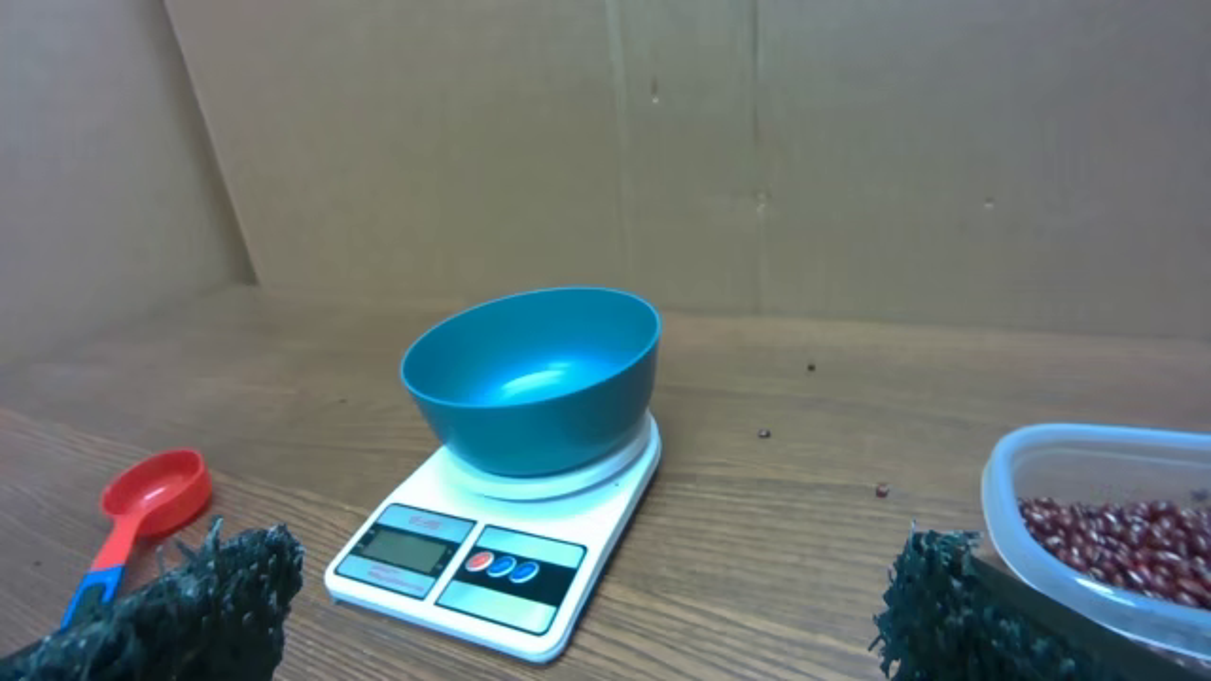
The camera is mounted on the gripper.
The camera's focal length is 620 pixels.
Is the 7 cm finger gap too small to fit the blue bowl @ column 526, row 371? (Y/N)
Answer:
Y
To bring the white scale @ column 473, row 558 over to the blue bowl @ column 526, row 371, does the robot need to move it down or up in the image?
Answer:
up
The blue bowl @ column 526, row 371 stays where it is. Does the display @ column 402, row 549 need to move up or down in the image to get there?
Answer:
up
Without touching the camera, which way should the display @ column 402, row 549 be moved sideways so that it's centred horizontally in the frame?
Answer:
right
